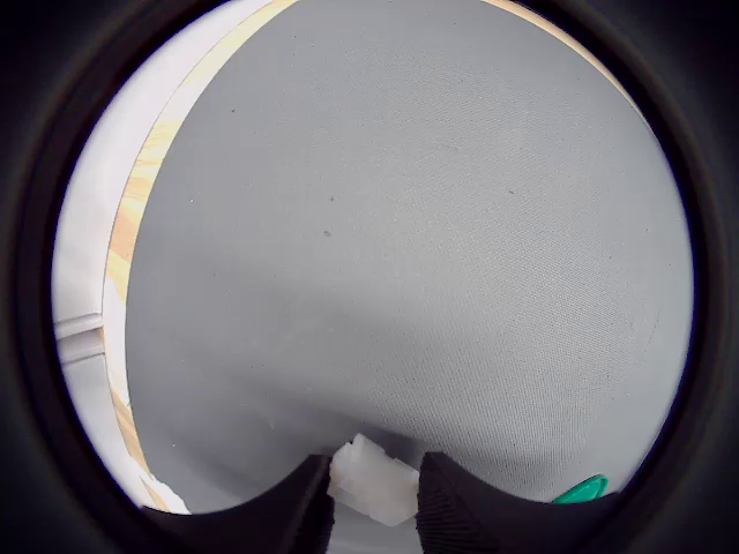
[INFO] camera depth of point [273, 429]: 8.7 cm
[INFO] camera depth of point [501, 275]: 8.2 cm
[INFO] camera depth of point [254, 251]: 8.7 cm
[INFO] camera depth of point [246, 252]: 8.7 cm
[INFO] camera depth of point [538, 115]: 7.9 cm
